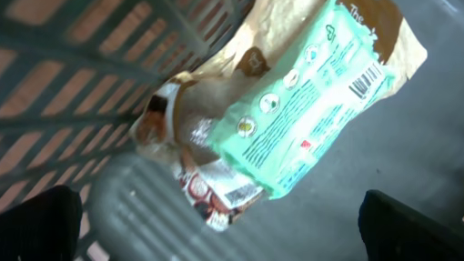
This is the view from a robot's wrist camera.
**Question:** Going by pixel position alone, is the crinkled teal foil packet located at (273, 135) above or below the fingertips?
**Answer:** The crinkled teal foil packet located at (273, 135) appears above the fingertips in the image.

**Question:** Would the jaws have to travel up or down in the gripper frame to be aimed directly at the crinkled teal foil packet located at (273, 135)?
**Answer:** To aim directly at the crinkled teal foil packet located at (273, 135), the end effector must shift, in its own frame, down.

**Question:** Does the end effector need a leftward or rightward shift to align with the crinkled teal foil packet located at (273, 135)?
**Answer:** Right, no doubt.

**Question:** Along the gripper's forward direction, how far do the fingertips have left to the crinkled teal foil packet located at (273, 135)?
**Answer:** The crinkled teal foil packet located at (273, 135) is 8.0 cm ahead.

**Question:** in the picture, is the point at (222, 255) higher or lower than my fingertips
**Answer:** In the picture, the point at (222, 255) appears lower than the fingertips.

